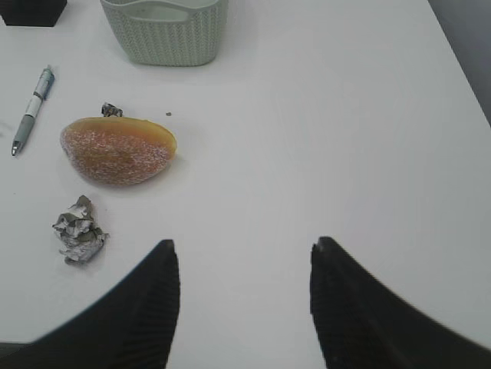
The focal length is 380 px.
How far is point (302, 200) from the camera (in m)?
0.388
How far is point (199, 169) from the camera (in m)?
0.408
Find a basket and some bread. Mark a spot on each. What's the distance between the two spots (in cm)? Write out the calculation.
Basket: pixel (159, 32), depth ≈ 45.5 cm
Bread: pixel (113, 150), depth ≈ 35.0 cm
Gap in the image plane ≈ 14.8 cm
Depth gap = 45.5 - 35.0 = 10.5 cm
Distance = √(gap in the image plane² + depth gap²) = √(14.8² + 10.5²) = 18.1 cm
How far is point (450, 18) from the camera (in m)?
0.620
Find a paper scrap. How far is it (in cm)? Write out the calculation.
Location: (77, 230)
Opposite edges: (67, 212), (91, 256)
Apparent span = √((91 - 67)² + (256 - 212)²) = 50 px
Physical span ≈ 4.8 cm
Distance = focal length × physical span / apparent span = 380 × 4.8 / 50 = 36.5 cm
